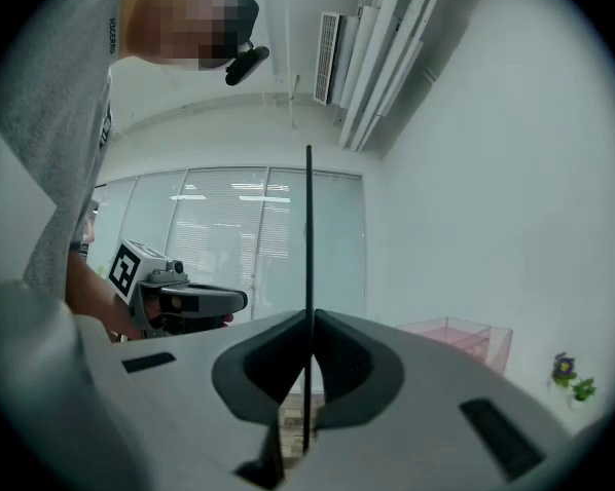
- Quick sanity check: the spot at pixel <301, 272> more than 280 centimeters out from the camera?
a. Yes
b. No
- b
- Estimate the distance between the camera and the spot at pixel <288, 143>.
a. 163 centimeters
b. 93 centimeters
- a
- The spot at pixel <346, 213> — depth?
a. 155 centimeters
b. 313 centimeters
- a
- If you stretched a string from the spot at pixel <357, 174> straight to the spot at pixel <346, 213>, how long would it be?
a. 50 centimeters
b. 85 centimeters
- a
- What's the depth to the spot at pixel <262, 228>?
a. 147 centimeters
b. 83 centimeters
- a
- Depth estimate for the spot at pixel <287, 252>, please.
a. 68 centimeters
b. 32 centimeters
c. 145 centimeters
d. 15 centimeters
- c
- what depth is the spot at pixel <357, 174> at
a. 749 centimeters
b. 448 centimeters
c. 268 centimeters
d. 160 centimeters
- d
